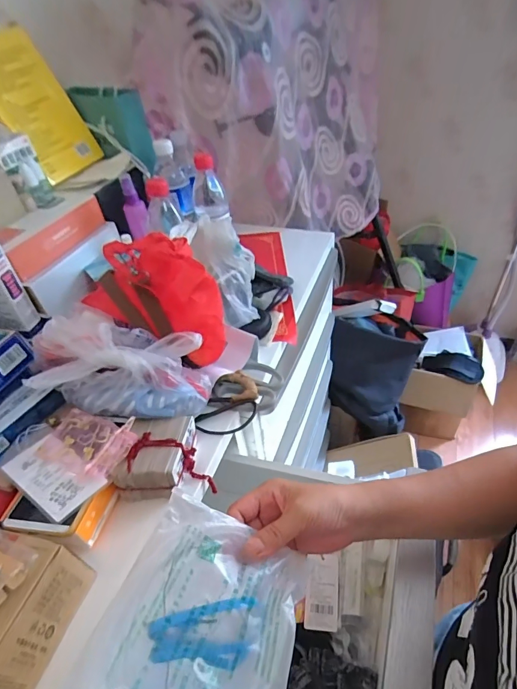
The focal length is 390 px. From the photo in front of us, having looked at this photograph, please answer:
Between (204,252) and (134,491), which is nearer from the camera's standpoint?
(134,491)

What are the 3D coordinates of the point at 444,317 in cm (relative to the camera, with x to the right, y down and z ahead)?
(87.8, -10.2, 180.5)

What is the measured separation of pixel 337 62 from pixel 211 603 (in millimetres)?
1210

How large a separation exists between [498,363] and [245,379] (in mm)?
1658

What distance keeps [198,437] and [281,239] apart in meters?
0.62

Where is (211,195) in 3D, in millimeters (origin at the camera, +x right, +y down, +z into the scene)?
(-78, -259, 831)

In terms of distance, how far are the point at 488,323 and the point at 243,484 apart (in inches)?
61.30

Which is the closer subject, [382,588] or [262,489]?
[262,489]

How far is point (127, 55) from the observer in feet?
3.04

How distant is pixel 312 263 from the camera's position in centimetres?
109.4

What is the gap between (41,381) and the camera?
44.7 centimetres

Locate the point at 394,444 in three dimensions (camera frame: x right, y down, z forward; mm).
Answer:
(458, 340, 1220)

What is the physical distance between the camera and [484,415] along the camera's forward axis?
5.512ft

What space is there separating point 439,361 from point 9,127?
137.8 cm

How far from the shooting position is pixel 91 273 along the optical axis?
656 millimetres

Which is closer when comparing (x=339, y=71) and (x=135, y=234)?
(x=135, y=234)

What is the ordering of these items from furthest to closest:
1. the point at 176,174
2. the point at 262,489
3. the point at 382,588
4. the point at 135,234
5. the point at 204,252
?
the point at 176,174 > the point at 135,234 > the point at 204,252 > the point at 382,588 > the point at 262,489

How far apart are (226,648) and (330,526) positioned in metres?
0.12

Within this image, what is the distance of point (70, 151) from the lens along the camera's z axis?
76.2 cm

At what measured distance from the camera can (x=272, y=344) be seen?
690 mm

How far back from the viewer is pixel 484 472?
35.1 cm

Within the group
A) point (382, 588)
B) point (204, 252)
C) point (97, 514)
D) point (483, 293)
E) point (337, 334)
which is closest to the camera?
point (97, 514)

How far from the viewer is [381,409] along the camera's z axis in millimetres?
1284
